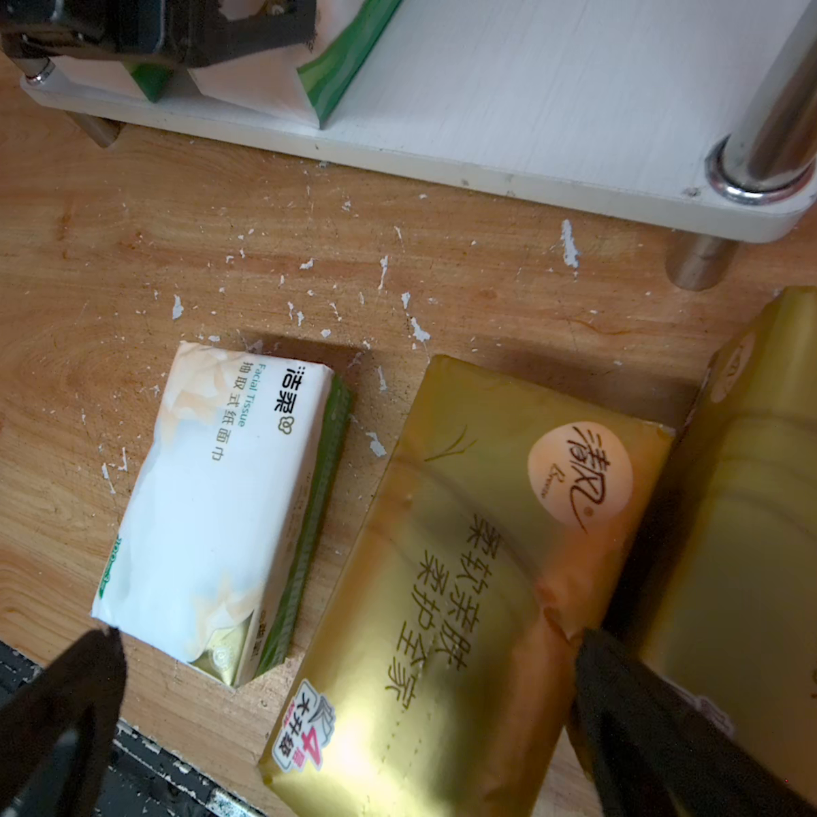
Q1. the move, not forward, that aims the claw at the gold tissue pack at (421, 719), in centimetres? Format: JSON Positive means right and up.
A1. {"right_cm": 1.9, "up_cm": -5.2}

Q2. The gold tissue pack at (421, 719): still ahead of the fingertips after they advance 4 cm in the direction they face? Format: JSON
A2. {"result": false}

